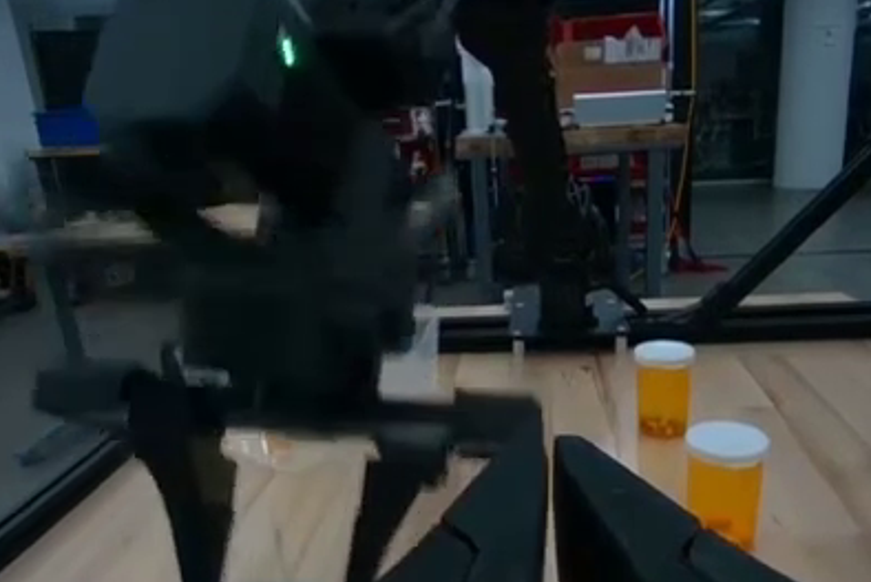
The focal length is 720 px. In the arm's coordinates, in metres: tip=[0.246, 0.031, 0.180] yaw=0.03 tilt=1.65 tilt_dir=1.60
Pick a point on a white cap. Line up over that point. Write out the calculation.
White cap: pixel (726, 443)
Where the gripper would land: below the image
Error right in the image ≈ 0.112 m
Error up in the image ≈ 0.274 m
Image right, in the arm's axes = (cos(yaw), sin(yaw)) = (cos(0.03), sin(0.03)) = (1.000, 0.030)
Image up, in the arm's axes = (-sin(yaw), cos(yaw)) = (-0.030, 1.000)
Move = error right × image right + error up × image up = 0.112 × (1.000, 0.030) + 0.274 × (-0.030, 1.000) = (0.104, 0.277) m
Target = tip + move = (0.246, 0.031) + (0.104, 0.277) = (0.350, 0.308) m
Length of the move = √(0.104² + 0.277²) = 0.296 m
Lined up to begin with (within 0.02 m)? 0.296 ≥ 0.02, so no
